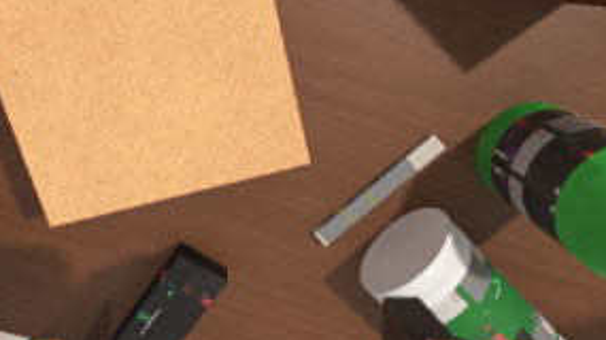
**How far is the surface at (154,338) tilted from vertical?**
90°

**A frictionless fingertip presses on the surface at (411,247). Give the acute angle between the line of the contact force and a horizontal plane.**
0°

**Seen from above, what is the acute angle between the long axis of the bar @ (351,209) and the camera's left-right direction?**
41°

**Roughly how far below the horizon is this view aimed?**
70°

